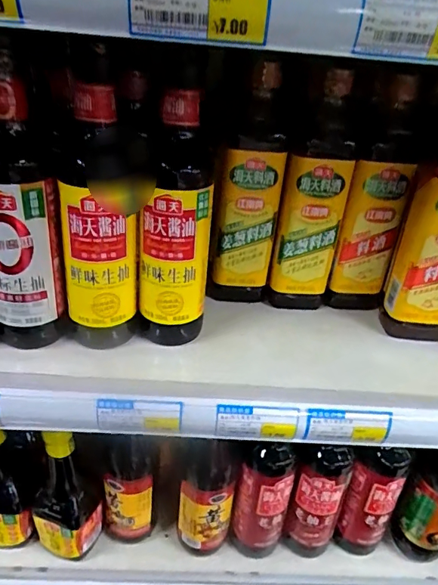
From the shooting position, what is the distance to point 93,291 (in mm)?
398

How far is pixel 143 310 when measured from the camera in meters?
0.430

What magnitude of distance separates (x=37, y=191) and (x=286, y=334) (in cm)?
27.8

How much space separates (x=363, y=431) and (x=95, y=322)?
9.98 inches

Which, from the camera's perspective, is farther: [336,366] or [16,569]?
[16,569]

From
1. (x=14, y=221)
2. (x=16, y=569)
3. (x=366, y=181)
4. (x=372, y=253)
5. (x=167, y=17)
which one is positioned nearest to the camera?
(x=167, y=17)

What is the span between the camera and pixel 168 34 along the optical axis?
0.743 feet

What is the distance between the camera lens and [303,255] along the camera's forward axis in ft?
1.563

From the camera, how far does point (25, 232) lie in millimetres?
371

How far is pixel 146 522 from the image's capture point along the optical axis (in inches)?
21.78

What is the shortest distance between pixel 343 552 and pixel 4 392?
0.466m

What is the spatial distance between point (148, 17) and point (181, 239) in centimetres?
18.5

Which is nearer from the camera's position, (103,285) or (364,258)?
(103,285)

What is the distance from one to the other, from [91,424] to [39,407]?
0.045 meters

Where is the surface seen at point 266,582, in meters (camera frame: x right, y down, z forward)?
(0.056, 0.346, 0.548)

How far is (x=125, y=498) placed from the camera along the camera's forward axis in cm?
52.9

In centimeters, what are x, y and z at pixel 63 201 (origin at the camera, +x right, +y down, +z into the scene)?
(-12.5, -7.3, 36.7)

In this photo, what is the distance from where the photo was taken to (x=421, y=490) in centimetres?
54.4

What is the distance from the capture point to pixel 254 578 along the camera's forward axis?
55.0 centimetres

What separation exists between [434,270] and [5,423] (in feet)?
1.345

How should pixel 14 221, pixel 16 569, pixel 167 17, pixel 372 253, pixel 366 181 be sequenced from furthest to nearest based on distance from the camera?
pixel 16 569
pixel 372 253
pixel 366 181
pixel 14 221
pixel 167 17

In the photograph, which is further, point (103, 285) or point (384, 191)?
point (384, 191)

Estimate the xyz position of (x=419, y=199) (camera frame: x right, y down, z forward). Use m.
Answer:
(0.182, -0.084, 0.417)
